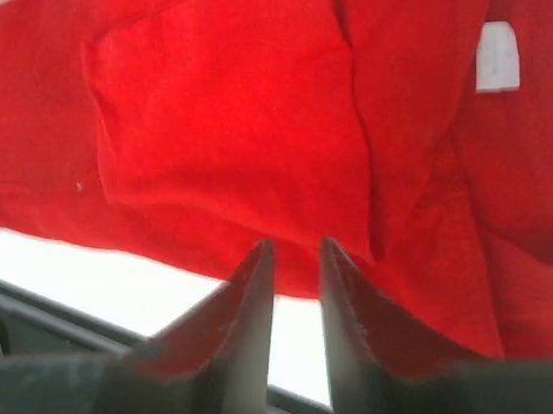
<question>which one is more distant the white label @ <498, 65> or the red cloth @ <247, 77></question>
<answer>That would be the red cloth.</answer>
<question>Distance between the white label @ <498, 65> and the red cloth @ <247, 77> please
Give it in inches. No need to be exact.</question>
<answer>Looks like 5 inches.</answer>
<question>How long is the white label @ <498, 65> in actual size, in inches? No need to be exact.</question>
<answer>Probably 1 inch.</answer>
<question>Is the white label @ <498, 65>'s width bigger than 1 inch?</question>
<answer>no</answer>
